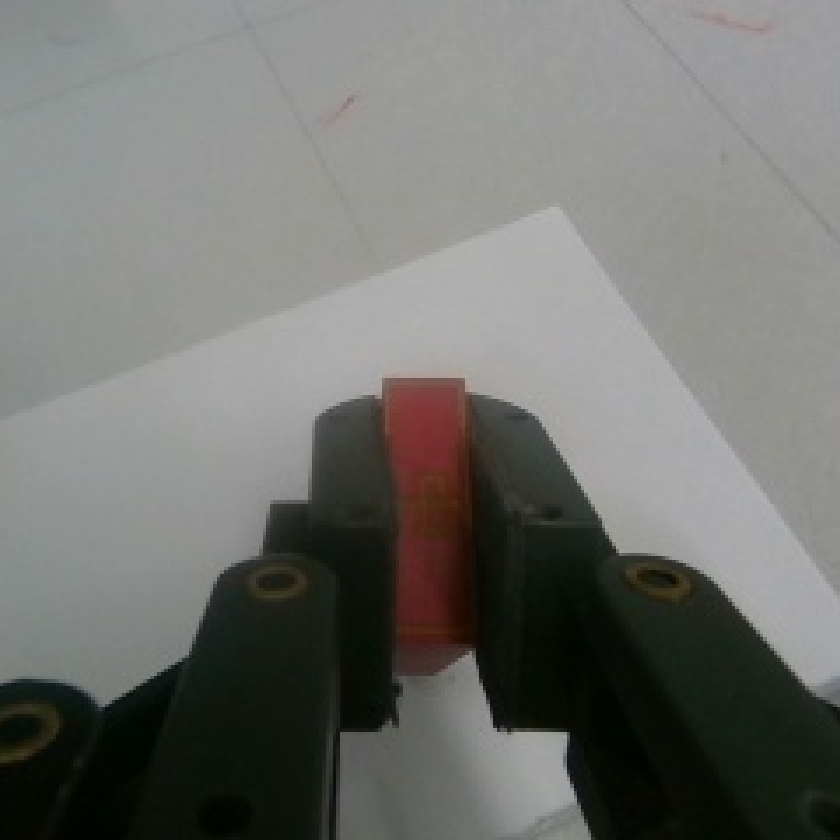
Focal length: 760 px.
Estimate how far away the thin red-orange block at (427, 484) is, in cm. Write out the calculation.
Real size ~ 3.8 cm
Edge pixels: (424, 378), (434, 668)
Size in pixels = sqrt((434 - 424)**2 + (668 - 378)**2) = 290 px
Distance from the camera = focal length * real size / size in pixels = 760 * 3.8 / 290 = 10.0 cm
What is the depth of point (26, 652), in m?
0.14
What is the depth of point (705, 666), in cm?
5.9
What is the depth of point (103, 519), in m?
0.14
